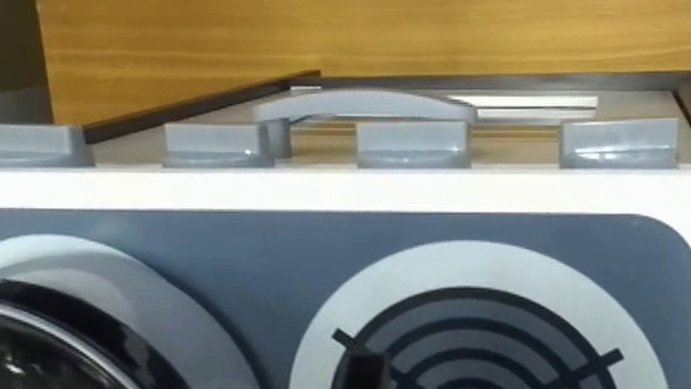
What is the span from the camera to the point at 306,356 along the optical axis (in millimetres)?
283

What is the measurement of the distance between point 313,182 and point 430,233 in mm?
37

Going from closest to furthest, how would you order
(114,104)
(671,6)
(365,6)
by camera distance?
(671,6)
(365,6)
(114,104)

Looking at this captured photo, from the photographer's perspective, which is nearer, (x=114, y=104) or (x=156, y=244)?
(x=156, y=244)

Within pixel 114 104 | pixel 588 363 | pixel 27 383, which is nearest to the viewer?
pixel 27 383

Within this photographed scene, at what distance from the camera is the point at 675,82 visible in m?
0.645

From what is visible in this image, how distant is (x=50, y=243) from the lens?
0.293m

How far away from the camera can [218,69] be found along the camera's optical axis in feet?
2.739

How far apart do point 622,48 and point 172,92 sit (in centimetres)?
39.7

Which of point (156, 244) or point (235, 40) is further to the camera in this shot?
point (235, 40)

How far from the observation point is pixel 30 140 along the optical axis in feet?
1.158

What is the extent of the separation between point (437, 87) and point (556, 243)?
0.466 m

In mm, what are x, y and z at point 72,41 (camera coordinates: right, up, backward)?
(-240, 135, -872)

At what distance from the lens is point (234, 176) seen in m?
0.273

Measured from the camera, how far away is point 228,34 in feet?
2.706

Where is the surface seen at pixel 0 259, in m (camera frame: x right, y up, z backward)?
(-0.105, -0.021, -0.298)

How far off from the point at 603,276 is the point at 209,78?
0.632m

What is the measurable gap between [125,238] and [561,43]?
53.0cm

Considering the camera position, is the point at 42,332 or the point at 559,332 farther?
the point at 559,332

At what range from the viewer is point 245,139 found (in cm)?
32.5

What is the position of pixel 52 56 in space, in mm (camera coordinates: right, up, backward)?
(-260, 122, -882)

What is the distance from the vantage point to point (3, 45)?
110.1 cm
